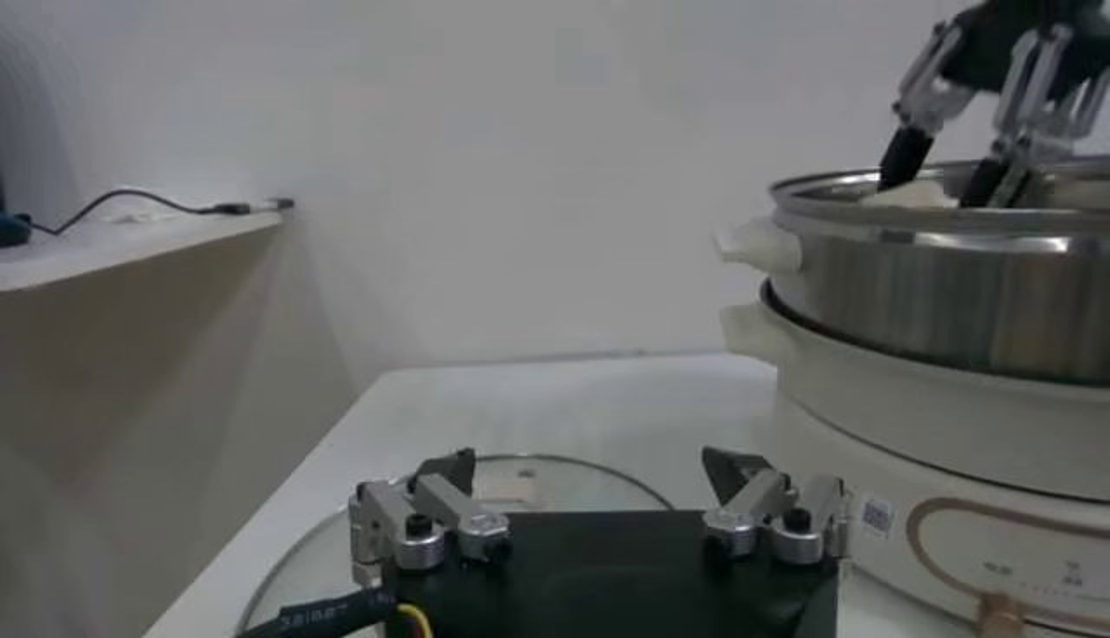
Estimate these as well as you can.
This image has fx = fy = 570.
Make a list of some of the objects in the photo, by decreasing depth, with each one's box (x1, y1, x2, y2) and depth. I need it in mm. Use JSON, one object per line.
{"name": "white food item", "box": [860, 180, 957, 208], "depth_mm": 315}
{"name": "white electric cooker", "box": [722, 286, 1110, 636], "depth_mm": 267}
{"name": "stainless steel steamer pot", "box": [718, 158, 1110, 387], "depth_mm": 231}

